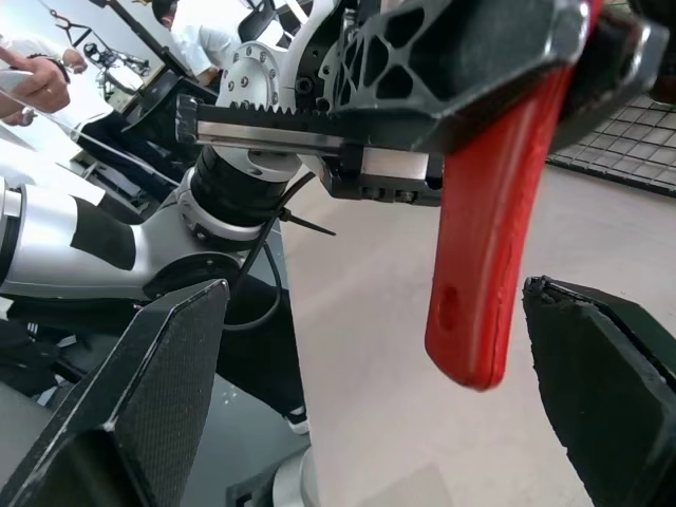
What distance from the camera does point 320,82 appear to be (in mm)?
151

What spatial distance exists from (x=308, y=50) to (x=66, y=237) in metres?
0.204

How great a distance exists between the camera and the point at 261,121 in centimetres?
10.8

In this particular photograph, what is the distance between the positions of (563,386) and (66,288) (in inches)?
11.30

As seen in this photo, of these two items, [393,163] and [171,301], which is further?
[393,163]

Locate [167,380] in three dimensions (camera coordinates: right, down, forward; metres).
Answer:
(-0.028, 0.021, 0.068)

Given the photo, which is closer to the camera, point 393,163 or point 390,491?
point 393,163

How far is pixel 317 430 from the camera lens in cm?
26.5

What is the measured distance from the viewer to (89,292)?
0.275 meters

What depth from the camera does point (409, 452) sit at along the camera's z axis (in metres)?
0.218

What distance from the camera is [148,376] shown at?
63mm

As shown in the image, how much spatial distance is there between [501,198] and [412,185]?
0.059 m

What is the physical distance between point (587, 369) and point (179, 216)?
0.273 m

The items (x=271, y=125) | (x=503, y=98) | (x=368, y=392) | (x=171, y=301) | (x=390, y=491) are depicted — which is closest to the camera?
(x=503, y=98)

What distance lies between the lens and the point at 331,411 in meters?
0.267

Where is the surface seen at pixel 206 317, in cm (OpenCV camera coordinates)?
(-2.8, 1.4, 9.0)

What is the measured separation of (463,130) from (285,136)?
58 mm

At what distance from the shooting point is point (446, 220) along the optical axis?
0.071 metres

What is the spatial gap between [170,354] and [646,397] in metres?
0.074

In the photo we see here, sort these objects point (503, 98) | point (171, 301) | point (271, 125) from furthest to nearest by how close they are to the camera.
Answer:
point (271, 125) > point (171, 301) > point (503, 98)

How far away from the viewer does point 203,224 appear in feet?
0.938

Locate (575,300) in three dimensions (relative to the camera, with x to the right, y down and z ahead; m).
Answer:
(0.046, 0.009, 0.079)

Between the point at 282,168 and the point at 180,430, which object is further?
the point at 282,168
